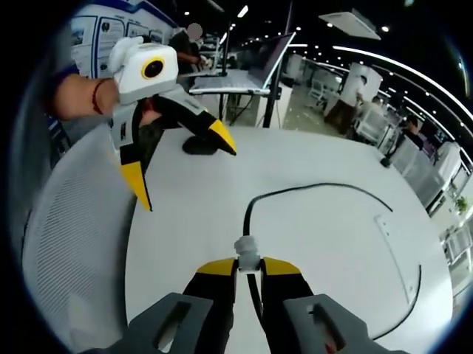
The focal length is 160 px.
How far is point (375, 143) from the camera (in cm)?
196.3
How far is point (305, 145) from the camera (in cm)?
52.2
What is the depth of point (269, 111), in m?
0.654
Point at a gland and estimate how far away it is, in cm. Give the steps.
Pixel: (247, 254)
Endpoints: (238, 255), (258, 251)
Apparent span = sqrt((258 - 238)^2 + (255 - 251)^2) = 20 px
True span: about 1.5 cm
Distance = focal length * true span / apparent span = 160 * 1.5 / 20 = 12.0 cm
